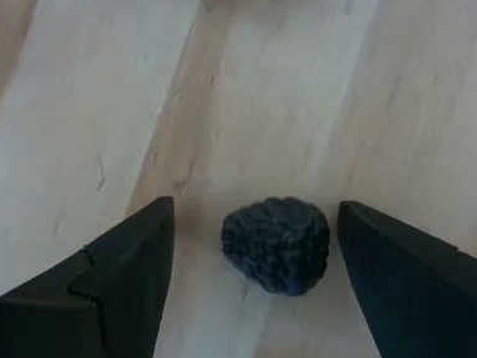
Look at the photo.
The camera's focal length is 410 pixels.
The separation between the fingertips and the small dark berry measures 0.7 inches.
